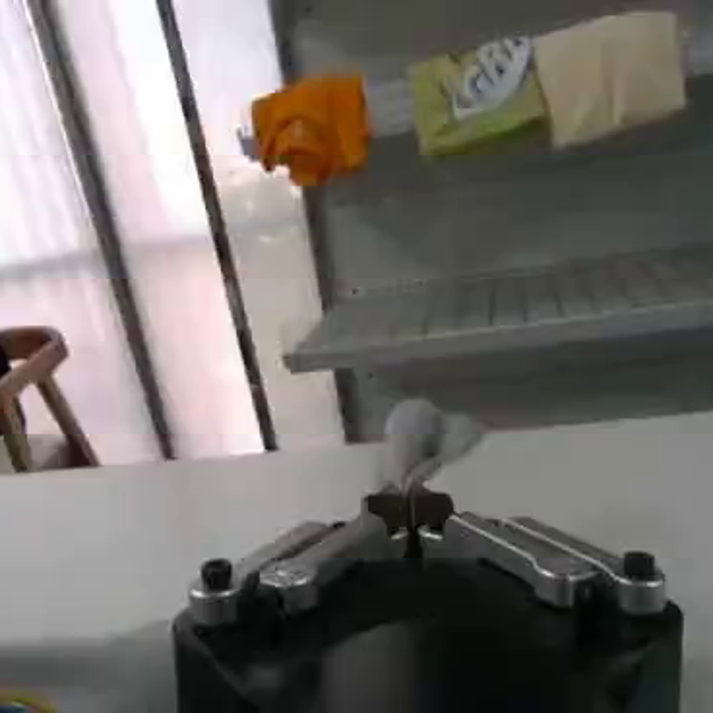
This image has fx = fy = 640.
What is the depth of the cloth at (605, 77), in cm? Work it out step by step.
True span ≈ 18.9 cm
Opposite edges: (543, 91), (681, 61)
Span in pixels = √((681 - 543)² + (91 - 61)²) = 141 px
Distance = focal length · true span / span in pixels = 640 · 18.9 / 141 = 85.8 cm
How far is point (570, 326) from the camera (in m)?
1.007
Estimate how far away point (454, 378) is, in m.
1.440
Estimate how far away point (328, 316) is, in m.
1.311
